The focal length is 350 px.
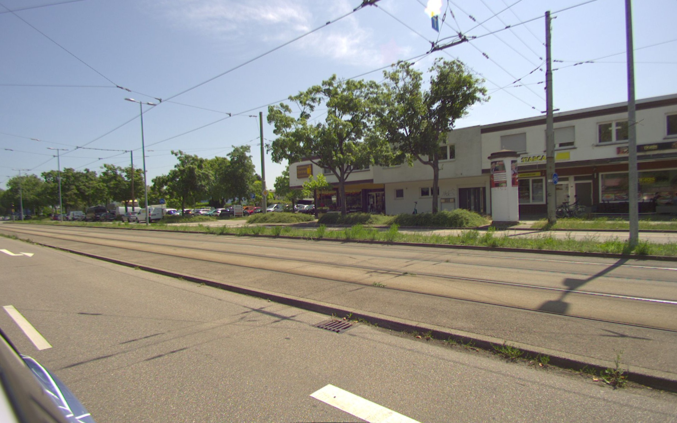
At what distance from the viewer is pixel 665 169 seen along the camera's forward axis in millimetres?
21725

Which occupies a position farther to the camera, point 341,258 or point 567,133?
point 567,133

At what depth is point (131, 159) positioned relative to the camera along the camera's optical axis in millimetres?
56756

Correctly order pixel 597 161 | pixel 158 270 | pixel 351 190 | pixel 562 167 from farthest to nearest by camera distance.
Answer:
pixel 351 190 → pixel 562 167 → pixel 597 161 → pixel 158 270

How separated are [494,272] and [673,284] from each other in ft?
8.83

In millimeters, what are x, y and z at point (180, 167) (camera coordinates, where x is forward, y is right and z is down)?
(46602, -20275, -5437)

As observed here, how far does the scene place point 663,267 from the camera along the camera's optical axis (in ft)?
23.6

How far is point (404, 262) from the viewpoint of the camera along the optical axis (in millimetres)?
8718

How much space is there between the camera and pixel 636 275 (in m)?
6.46

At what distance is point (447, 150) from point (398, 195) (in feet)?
23.0

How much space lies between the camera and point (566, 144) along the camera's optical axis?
27833mm

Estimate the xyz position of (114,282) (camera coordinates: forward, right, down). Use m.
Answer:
(7.99, -4.96, 1.59)

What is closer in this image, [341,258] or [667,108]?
[341,258]

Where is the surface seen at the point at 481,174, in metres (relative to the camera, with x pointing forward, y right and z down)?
(27.11, 11.41, -2.67)

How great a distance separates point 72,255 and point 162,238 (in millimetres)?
6109

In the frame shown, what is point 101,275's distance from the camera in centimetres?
891

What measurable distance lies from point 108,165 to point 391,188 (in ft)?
165

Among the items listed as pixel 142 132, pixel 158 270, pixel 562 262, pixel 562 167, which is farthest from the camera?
pixel 142 132

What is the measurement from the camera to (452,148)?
104 ft

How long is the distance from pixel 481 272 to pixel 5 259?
1560 cm

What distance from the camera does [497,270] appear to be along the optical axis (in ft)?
23.9

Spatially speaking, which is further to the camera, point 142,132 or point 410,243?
point 142,132

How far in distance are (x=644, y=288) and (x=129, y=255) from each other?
45.3ft
